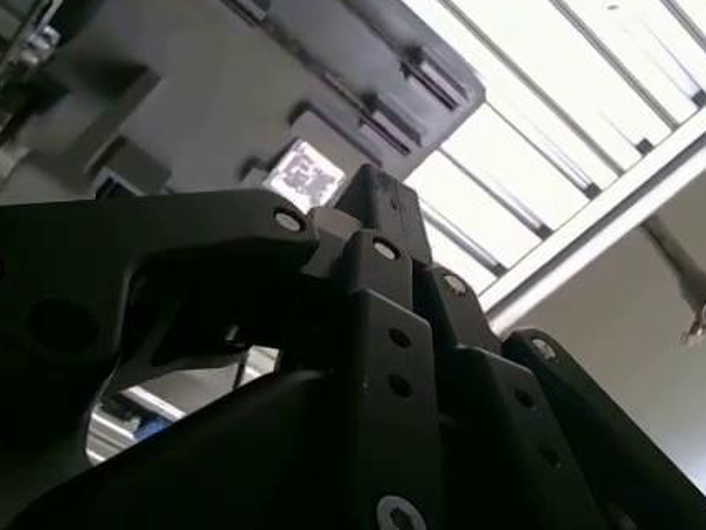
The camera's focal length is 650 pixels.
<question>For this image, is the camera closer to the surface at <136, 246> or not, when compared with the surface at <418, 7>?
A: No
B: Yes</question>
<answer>B</answer>
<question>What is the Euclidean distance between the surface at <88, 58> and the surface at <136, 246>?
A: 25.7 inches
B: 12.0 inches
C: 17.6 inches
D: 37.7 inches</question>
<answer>B</answer>
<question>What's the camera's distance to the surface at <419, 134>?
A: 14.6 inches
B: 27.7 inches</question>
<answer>A</answer>
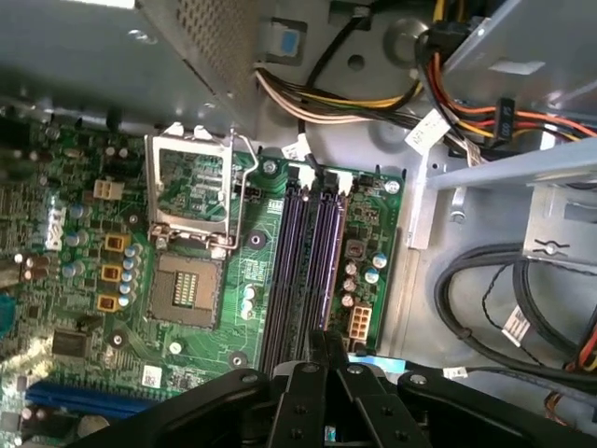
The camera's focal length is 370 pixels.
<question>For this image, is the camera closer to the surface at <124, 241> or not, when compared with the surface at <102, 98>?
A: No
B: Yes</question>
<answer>A</answer>
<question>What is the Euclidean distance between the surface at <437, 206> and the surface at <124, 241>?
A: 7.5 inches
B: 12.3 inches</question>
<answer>A</answer>
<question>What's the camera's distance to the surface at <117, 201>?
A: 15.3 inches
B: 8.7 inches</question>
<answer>B</answer>
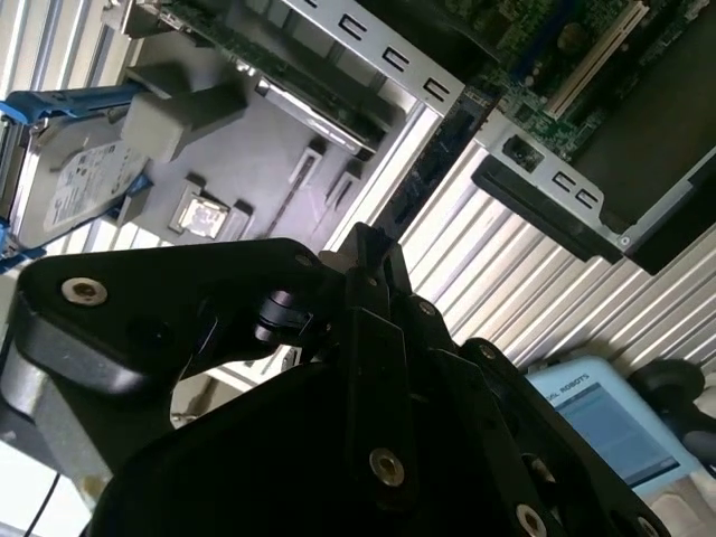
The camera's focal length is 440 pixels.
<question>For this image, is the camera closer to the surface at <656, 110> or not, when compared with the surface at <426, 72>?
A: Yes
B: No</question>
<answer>B</answer>
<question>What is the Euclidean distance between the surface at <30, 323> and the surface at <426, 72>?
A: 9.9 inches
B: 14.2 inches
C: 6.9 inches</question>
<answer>C</answer>
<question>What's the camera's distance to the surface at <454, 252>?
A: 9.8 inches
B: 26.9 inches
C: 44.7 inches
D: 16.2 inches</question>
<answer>D</answer>
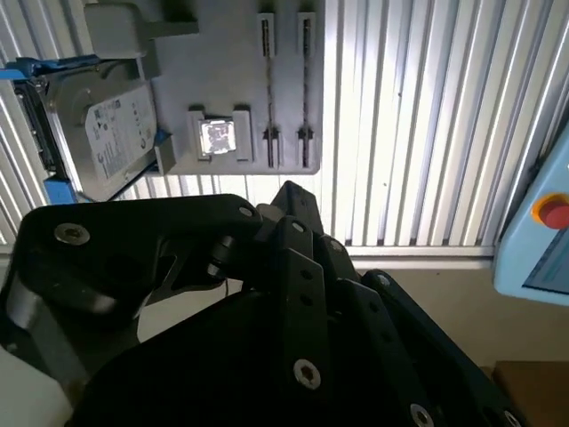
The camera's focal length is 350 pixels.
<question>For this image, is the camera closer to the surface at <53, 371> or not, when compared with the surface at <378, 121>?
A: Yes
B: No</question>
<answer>A</answer>
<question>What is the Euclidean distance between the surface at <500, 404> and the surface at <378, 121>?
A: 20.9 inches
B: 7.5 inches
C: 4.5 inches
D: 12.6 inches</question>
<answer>D</answer>
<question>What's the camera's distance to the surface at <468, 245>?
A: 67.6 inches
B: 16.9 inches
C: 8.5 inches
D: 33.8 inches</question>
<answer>B</answer>
